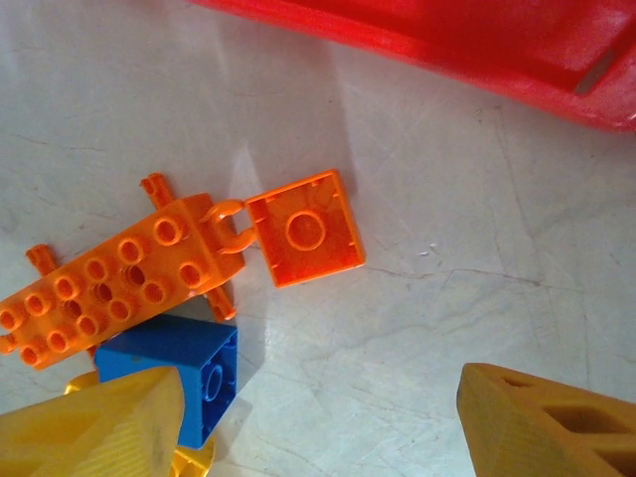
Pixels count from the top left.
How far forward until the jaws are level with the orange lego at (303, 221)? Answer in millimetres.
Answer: ~49 millimetres
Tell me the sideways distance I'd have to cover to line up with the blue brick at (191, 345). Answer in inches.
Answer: 1.8 inches left
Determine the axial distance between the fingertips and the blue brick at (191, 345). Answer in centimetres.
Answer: ~4.0 centimetres
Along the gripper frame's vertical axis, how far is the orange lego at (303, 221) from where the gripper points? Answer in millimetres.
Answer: 22 millimetres up
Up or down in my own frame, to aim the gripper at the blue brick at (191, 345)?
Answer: down
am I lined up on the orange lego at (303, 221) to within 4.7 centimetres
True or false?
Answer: true
